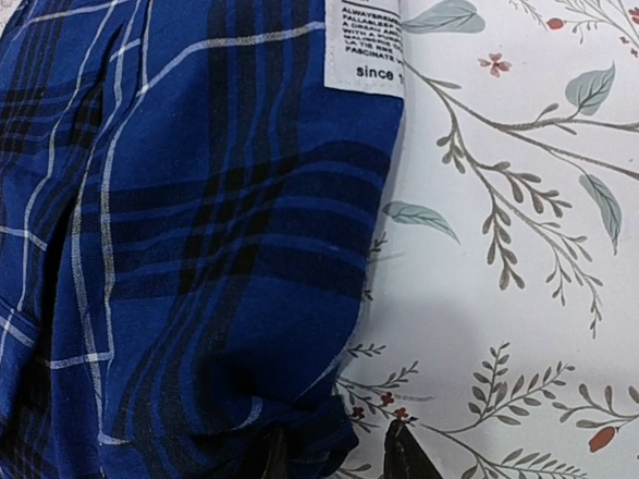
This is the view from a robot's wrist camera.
Q: For this image, is the spot at pixel [48, 406] less than 200 mm away from the camera? (yes/no)
A: yes
Q: Does the spot at pixel [624, 160] fall at a range of less than 200 mm from the camera? (yes/no)
A: yes
Q: Depth estimate for the white label at pixel [363, 43], please.
A: 104 mm
Q: From the viewpoint of this shot, is the spot at pixel [230, 147] under 200 mm away? (yes/no)
A: yes
Q: Is the camera closer to the spot at pixel [563, 162] than to the spot at pixel [42, 356]? (yes/no)
A: yes
Q: Give me the depth of the spot at pixel [430, 273].
A: 107 mm
Q: What depth would a depth sensor at the camera report for the spot at pixel [32, 433]?
A: 116 mm
Q: Find the real distance, not the image one, between the white label at pixel [363, 43] and the spot at pixel [48, 406].
A: 188 mm
